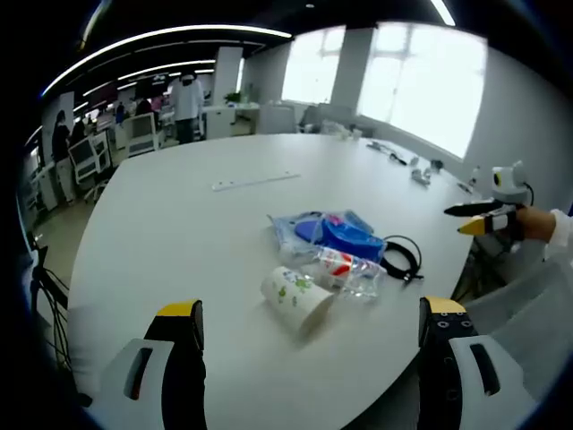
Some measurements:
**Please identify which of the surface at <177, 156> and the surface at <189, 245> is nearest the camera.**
the surface at <189, 245>

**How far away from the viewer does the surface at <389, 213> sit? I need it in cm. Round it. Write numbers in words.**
fifty-three centimetres

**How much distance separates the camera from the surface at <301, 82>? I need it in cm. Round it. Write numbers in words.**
three hundred thirty-one centimetres

